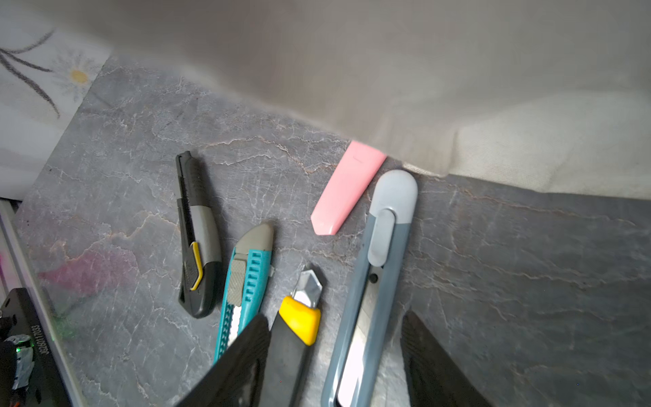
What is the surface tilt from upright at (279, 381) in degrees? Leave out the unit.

84

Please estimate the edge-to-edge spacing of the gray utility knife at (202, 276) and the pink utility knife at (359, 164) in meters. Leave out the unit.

0.083

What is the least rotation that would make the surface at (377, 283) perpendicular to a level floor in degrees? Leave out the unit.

85

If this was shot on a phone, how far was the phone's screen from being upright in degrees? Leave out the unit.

64

